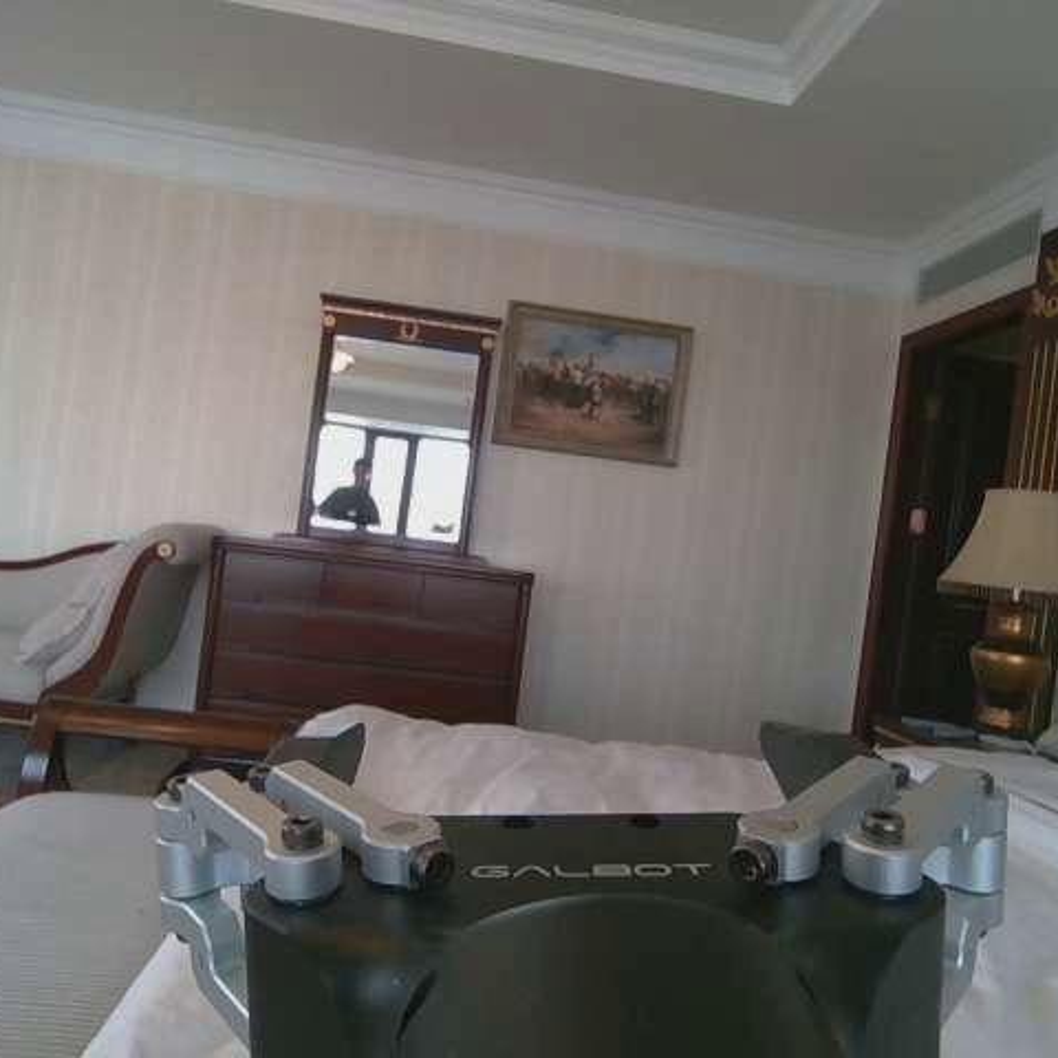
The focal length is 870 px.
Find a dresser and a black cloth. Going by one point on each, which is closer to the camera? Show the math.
Dresser: pixel (320, 627), depth ≈ 311.7 cm
Black cloth: pixel (349, 505), depth ≈ 357.4 cm
Depths: 311.7 < 357.4
Closer: dresser
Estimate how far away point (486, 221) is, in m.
3.65
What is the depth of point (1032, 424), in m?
2.91
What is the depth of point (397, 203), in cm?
360.9
